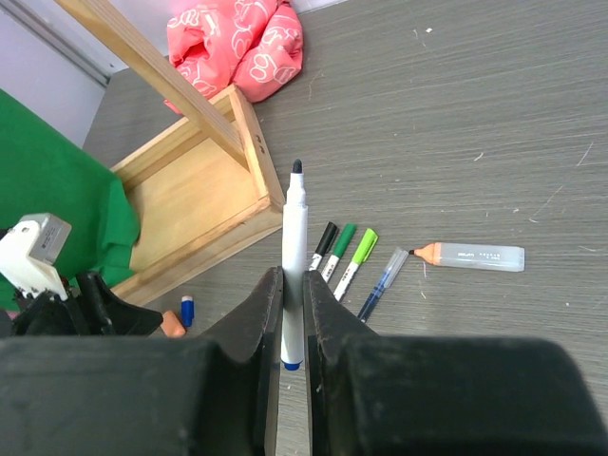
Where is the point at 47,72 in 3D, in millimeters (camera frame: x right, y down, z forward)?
(-542, -344, 795)

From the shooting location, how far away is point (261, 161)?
0.48m

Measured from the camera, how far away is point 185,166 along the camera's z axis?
23.66 inches

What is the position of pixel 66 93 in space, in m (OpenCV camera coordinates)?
(-0.523, -0.313, 0.833)

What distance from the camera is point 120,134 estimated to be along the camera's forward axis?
742 millimetres

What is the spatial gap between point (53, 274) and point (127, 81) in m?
0.64

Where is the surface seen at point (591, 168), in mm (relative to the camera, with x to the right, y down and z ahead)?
(274, -60, 345)

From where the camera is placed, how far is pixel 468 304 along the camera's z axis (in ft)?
1.15

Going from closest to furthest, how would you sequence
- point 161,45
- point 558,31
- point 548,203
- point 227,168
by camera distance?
point 548,203, point 558,31, point 227,168, point 161,45

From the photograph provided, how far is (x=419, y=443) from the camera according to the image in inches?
1.12

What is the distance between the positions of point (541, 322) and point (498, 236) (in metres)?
0.09

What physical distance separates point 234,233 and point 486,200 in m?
0.28

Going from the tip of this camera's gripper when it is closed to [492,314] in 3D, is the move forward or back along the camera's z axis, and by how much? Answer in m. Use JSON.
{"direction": "forward", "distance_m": 0.189}

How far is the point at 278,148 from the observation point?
53.2 centimetres

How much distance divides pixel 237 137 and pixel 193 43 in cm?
20.7

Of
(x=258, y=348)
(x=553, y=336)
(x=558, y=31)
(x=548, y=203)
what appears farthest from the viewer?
(x=558, y=31)

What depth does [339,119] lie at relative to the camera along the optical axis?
50.3 cm

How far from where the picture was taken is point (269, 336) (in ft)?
0.27

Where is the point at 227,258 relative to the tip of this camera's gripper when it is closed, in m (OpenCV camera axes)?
(-0.093, 0.018, 0.351)

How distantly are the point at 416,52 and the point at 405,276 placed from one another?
302mm

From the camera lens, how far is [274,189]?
18.39 inches

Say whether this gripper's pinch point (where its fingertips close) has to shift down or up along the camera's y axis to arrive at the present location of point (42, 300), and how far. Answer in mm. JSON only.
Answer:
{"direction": "down", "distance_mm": 40}

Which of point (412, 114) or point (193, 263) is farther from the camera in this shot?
point (193, 263)

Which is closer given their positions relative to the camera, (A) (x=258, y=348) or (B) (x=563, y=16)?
(A) (x=258, y=348)

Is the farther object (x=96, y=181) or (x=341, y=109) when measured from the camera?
(x=96, y=181)

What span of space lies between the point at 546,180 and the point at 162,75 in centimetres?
39.1

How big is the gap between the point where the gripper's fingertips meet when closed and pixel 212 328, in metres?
0.07
